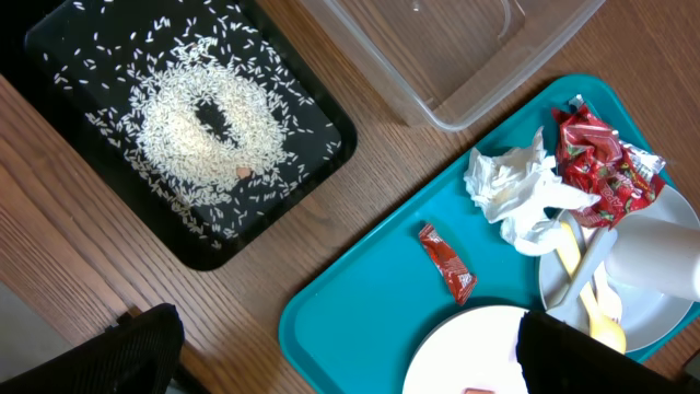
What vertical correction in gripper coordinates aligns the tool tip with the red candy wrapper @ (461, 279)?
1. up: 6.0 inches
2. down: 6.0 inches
2. down: 6.0 inches
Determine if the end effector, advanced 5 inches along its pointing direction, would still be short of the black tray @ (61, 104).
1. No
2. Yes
2. Yes
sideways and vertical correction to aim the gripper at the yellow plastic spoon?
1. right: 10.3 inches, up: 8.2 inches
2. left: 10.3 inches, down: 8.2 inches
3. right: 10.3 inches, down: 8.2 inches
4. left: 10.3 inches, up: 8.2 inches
3. right: 10.3 inches, down: 8.2 inches
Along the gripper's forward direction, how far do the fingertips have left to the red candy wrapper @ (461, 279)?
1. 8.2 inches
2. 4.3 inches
1. 8.2 inches
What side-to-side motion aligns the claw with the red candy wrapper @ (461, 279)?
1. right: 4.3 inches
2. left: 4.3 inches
1. right: 4.3 inches
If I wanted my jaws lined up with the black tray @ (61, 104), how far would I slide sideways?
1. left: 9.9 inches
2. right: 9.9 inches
1. left: 9.9 inches
